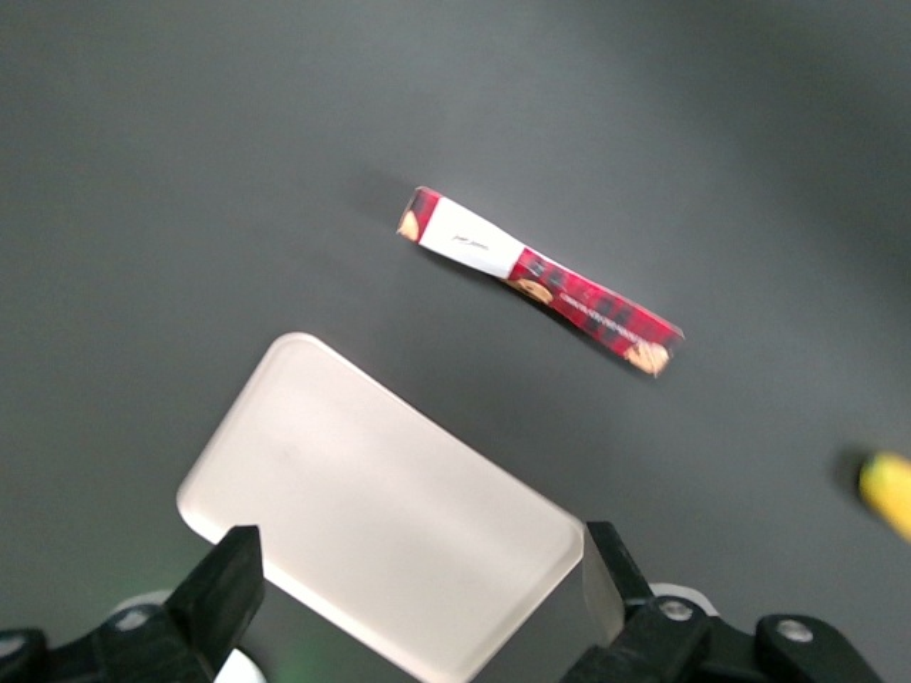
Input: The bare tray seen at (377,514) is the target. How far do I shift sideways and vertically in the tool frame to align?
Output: Left by 0.07 m, then down by 0.19 m.
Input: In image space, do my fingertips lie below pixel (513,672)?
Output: No.
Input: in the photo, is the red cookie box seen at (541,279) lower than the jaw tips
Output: No.
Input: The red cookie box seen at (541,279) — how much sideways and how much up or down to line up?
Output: Right by 0.09 m, then up by 0.06 m.
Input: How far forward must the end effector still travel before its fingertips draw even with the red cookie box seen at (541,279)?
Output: 0.35 m.
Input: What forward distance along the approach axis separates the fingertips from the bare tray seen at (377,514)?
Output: 0.40 m.
